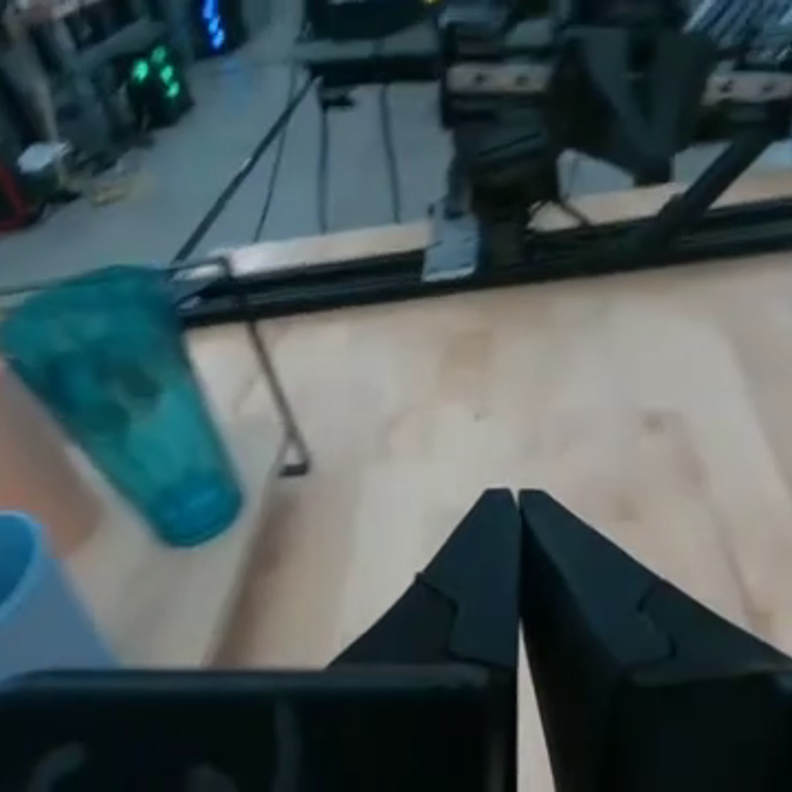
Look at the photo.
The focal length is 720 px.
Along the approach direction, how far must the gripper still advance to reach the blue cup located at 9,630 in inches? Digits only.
5.4
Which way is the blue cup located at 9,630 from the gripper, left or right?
left
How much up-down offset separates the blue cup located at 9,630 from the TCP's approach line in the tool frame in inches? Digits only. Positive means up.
-5.0
